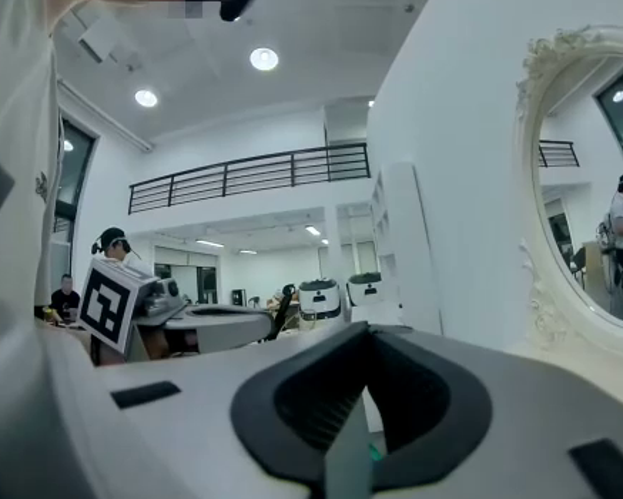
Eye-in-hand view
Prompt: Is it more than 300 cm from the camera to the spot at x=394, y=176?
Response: no

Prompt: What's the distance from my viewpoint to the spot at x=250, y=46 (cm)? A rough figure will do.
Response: Roughly 327 cm from the viewpoint.

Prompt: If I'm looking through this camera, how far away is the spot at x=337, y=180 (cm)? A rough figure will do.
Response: 389 cm.

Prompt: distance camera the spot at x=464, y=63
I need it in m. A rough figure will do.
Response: The depth is 0.50 m.

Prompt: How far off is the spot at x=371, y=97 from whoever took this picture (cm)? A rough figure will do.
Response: Maybe 390 cm.

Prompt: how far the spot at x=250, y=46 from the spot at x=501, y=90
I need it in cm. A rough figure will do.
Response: The distance is about 494 cm.

